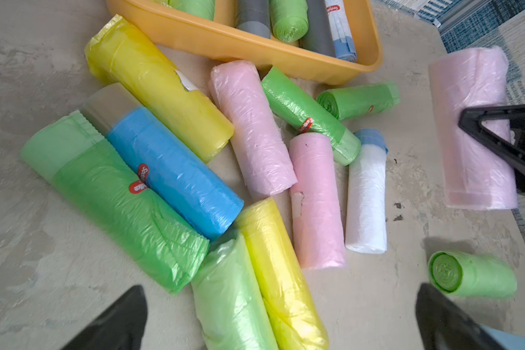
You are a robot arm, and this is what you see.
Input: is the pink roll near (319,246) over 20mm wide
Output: yes
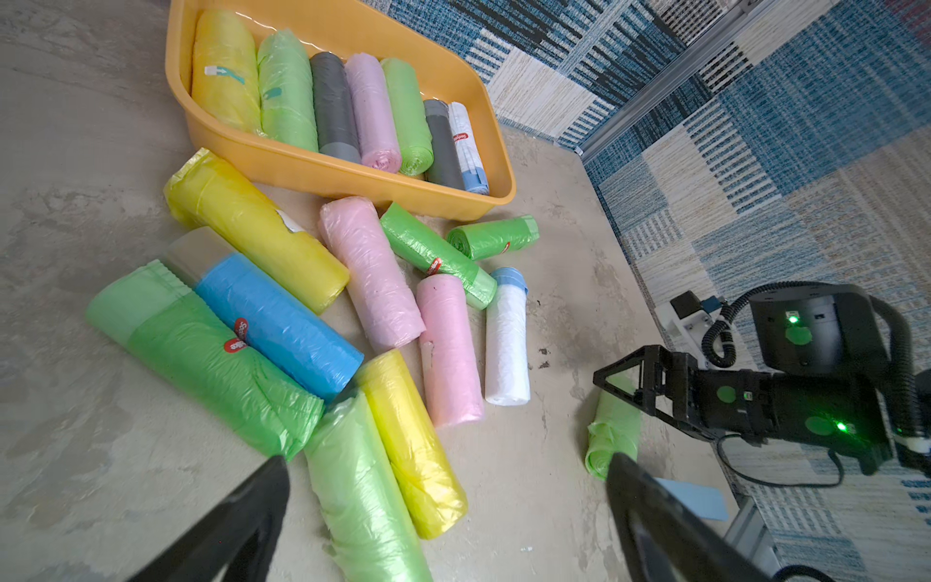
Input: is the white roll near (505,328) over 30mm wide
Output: yes
